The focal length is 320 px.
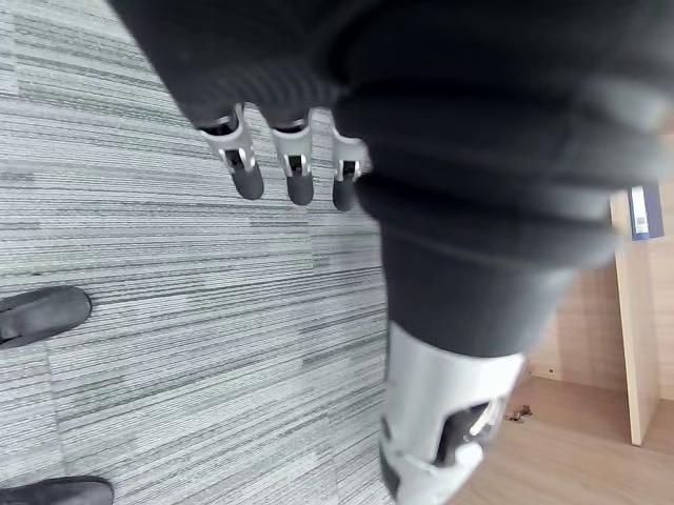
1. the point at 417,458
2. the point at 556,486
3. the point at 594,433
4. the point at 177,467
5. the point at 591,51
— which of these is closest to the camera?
the point at 591,51

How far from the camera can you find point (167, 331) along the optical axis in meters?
0.543

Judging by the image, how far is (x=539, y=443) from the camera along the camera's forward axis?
0.827 metres

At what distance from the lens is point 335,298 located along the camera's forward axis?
776 millimetres

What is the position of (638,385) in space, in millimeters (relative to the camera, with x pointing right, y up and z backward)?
(695, -298, -738)

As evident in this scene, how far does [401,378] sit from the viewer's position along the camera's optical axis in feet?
0.228

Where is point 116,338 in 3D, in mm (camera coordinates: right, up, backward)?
(-357, -123, -498)

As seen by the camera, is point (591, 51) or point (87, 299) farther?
point (87, 299)

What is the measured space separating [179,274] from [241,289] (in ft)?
0.382

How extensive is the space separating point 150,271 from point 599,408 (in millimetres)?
1180

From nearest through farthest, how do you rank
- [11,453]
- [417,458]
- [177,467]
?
1. [417,458]
2. [11,453]
3. [177,467]

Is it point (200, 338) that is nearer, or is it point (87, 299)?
point (87, 299)

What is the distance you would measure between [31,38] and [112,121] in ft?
0.492

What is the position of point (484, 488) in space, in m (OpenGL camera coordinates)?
(0.334, -0.544, -0.748)

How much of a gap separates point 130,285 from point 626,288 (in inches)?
40.36

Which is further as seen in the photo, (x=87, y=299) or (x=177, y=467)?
(x=177, y=467)

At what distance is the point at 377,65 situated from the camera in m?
0.051

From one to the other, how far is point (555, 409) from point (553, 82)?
3.825 ft

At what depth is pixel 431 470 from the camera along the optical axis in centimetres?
6.9

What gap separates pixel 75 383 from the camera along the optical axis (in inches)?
18.24

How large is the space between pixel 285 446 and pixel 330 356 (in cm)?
20.6

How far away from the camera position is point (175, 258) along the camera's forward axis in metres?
0.557

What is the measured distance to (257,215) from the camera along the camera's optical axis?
26.15 inches
